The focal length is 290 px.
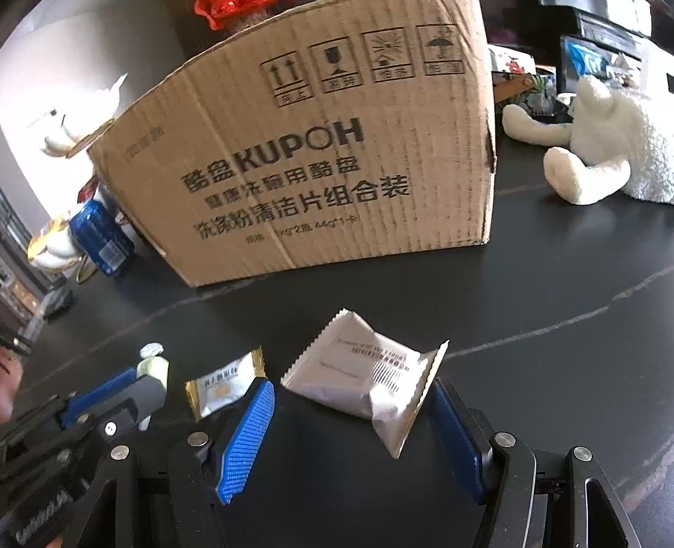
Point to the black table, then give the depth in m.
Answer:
(582, 308), 0.116 m

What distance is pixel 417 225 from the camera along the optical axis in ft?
0.522

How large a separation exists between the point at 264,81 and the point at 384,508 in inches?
7.35

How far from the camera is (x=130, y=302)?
262 millimetres

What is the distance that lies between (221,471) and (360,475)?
0.068m

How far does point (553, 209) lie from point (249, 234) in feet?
0.721

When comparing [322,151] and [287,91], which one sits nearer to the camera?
[287,91]

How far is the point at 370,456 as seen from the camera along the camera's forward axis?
4.20 inches

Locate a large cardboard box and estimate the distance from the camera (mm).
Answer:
(318, 153), 131 mm

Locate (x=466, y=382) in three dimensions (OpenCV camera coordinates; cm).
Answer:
(5.9, 4.9, 11.6)

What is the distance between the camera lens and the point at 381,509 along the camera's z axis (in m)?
0.089

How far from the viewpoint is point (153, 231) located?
177 millimetres

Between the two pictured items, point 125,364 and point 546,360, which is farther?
point 125,364

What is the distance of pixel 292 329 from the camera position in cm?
16.8

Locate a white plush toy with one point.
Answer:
(629, 144)

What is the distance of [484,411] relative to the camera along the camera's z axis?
0.104 m

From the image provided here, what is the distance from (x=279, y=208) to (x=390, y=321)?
0.288ft

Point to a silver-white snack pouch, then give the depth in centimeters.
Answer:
(370, 374), 10.6 centimeters

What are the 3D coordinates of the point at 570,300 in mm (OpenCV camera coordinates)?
(129, 11, 122)

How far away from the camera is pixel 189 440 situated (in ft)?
0.223

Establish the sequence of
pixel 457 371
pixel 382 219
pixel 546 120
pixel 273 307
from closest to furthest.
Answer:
pixel 457 371 → pixel 382 219 → pixel 273 307 → pixel 546 120
